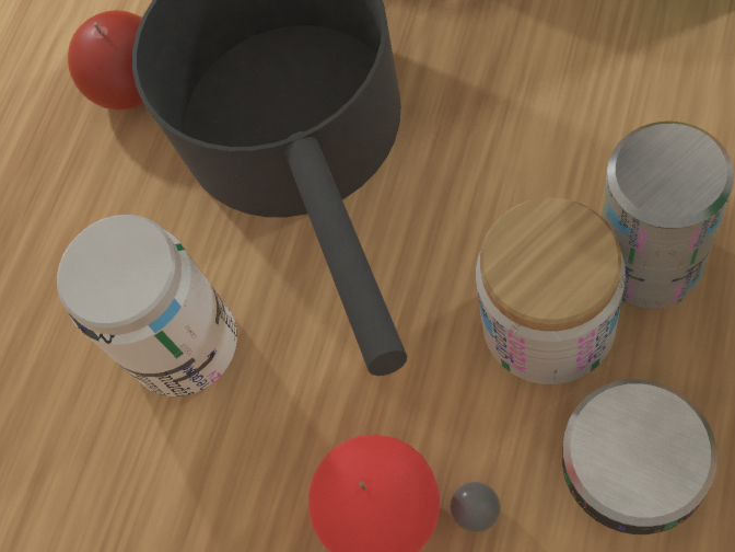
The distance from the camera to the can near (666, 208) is 0.54 m.
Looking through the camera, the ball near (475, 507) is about 0.58 m away.
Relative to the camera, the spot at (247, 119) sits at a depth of 0.75 m.
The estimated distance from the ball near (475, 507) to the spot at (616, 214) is 0.18 m.
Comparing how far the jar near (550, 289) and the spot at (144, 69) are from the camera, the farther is the spot at (144, 69).
